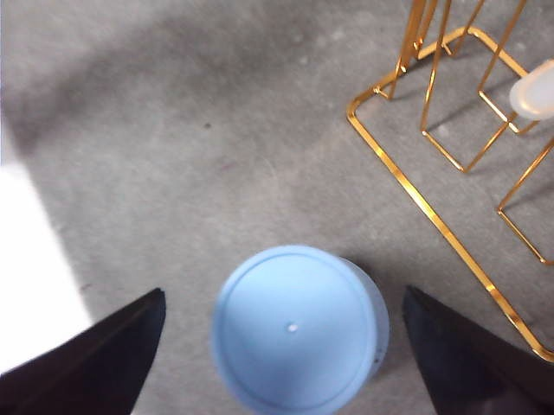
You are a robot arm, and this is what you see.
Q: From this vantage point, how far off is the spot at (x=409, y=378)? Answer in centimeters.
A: Looks like 25.3 cm.
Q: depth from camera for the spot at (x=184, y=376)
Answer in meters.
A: Roughly 0.273 m.
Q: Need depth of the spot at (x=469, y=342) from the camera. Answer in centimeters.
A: It's roughly 8.6 cm from the lens.
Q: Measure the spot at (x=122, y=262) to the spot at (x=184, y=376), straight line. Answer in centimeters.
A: 9.9 cm or so.
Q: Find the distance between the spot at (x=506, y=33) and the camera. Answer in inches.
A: Depth: 9.9 in.
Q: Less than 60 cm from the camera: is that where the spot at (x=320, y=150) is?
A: yep
